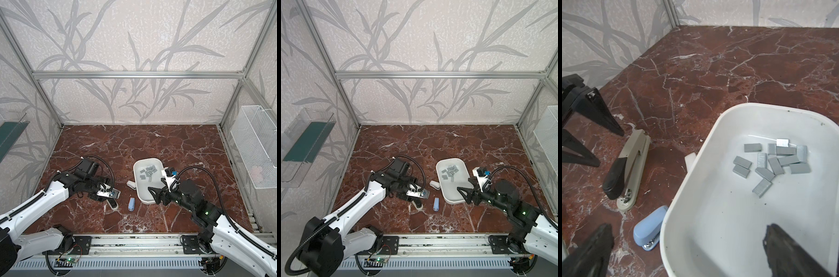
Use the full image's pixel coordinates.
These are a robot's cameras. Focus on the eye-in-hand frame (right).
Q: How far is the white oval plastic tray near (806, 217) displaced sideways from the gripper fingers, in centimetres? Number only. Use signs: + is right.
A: 15.4
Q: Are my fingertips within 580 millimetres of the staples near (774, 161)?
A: yes
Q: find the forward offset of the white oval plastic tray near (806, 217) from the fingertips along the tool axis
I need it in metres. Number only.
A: 0.094
